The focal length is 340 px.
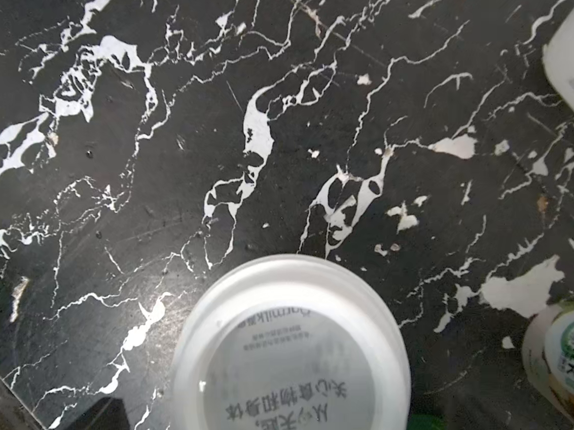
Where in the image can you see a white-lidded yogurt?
(291, 387)

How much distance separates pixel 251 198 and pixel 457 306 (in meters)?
0.115

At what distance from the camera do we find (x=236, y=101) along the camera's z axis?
0.568ft

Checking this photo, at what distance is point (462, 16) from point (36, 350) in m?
0.267

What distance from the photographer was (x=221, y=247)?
0.171m

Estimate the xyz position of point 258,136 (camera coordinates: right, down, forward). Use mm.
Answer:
(-15, -37, 172)

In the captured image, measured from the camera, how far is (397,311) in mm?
170

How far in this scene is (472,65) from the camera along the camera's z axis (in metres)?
0.174

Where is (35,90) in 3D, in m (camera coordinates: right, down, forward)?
(-0.128, -0.059, 0.174)

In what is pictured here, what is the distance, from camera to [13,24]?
6.87 inches

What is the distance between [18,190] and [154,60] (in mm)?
92

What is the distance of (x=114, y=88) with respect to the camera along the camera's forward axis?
173 mm

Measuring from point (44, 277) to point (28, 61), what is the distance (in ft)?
0.338

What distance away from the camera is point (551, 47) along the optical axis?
15.6 centimetres

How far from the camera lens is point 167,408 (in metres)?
0.169
